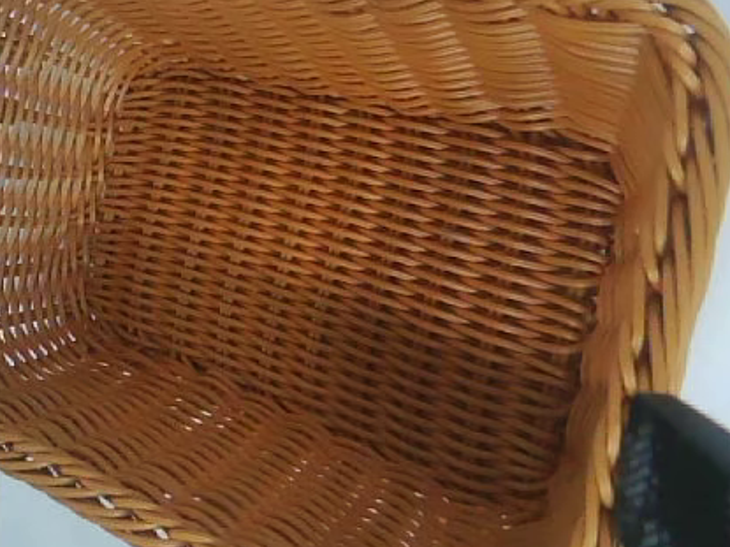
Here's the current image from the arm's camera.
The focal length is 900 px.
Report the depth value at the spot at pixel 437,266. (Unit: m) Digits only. 0.312
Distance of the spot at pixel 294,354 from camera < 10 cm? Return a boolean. false
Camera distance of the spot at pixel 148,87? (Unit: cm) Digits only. 38.1
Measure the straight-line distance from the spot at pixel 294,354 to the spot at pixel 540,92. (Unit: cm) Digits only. 13.5
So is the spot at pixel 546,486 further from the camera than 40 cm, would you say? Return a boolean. false
